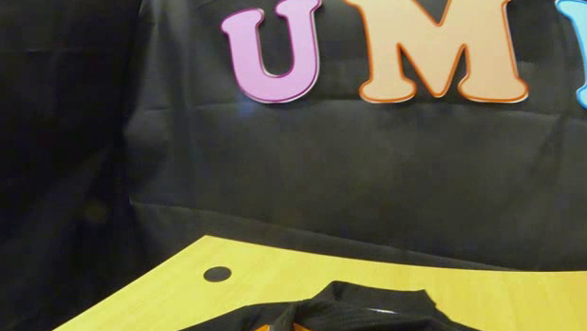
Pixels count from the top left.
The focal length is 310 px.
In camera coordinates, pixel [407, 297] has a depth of 42.1 centimetres.
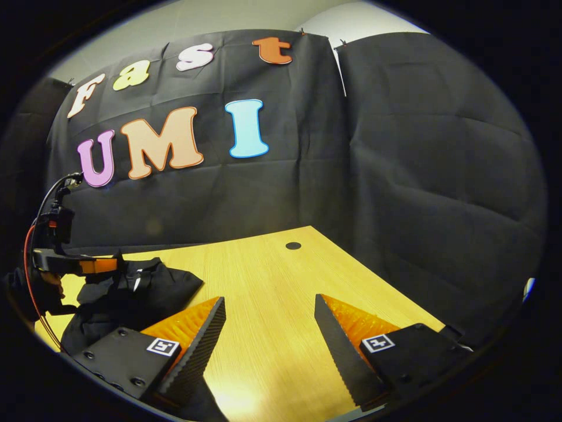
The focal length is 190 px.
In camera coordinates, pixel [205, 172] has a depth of 74.8 centimetres.
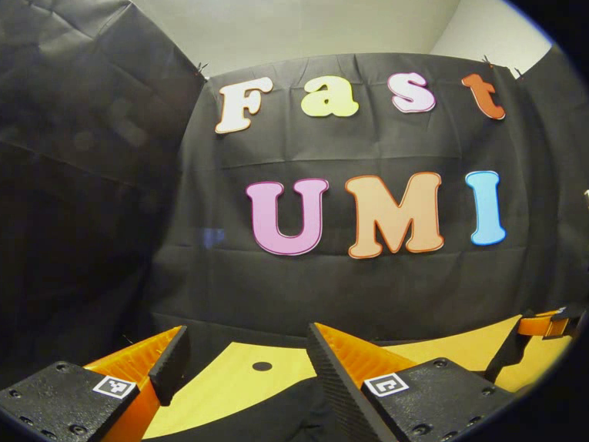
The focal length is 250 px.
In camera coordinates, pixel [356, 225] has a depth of 79.2 centimetres.
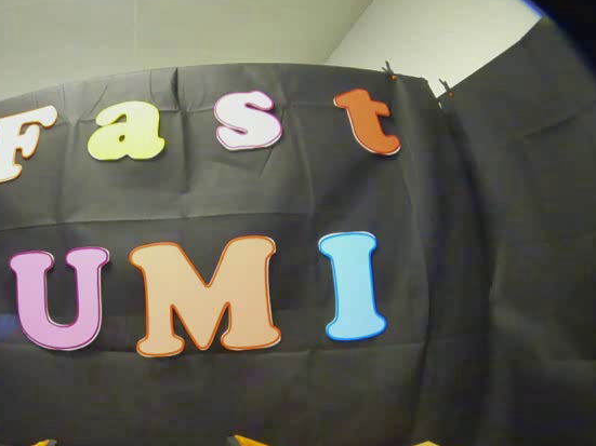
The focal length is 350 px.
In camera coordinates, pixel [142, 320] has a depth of 67.6 centimetres.
